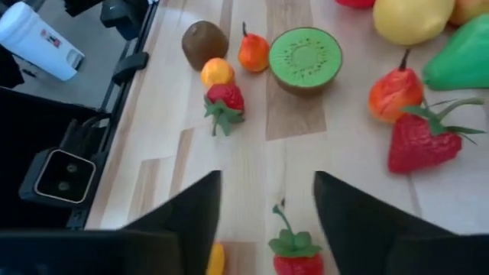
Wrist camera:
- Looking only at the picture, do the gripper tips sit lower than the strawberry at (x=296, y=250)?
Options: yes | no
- no
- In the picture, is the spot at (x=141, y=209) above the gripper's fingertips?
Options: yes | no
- no
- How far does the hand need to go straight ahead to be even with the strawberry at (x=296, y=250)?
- 9 millimeters
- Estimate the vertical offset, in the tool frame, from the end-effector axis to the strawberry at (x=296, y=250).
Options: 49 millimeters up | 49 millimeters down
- 49 millimeters down
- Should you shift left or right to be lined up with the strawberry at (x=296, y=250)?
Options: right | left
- right
